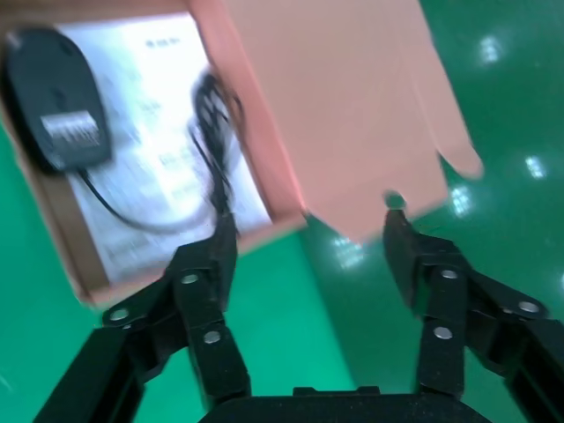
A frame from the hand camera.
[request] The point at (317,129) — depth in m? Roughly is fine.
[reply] 0.34
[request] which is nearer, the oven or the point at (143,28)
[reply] Not in frame
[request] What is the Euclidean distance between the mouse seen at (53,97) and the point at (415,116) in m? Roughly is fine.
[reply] 0.33
